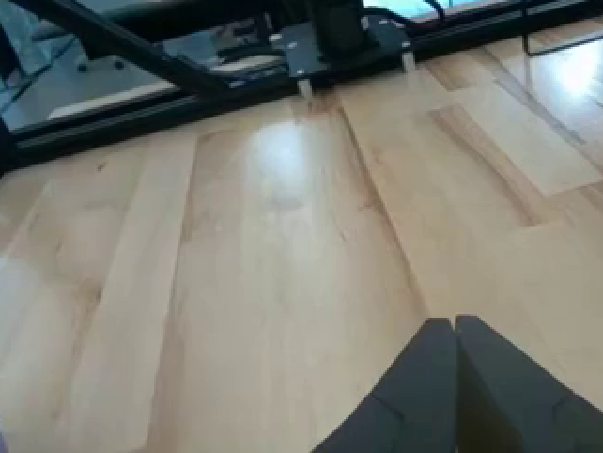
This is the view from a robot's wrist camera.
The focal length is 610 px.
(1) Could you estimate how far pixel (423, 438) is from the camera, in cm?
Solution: 6.3 centimeters
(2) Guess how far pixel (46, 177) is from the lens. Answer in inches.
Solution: 23.5 inches
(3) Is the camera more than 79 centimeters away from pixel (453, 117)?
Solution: no
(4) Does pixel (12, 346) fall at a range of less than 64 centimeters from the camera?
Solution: yes
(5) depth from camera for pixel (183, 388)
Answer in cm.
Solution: 31.0 centimeters
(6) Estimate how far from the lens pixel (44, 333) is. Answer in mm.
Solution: 386 millimeters
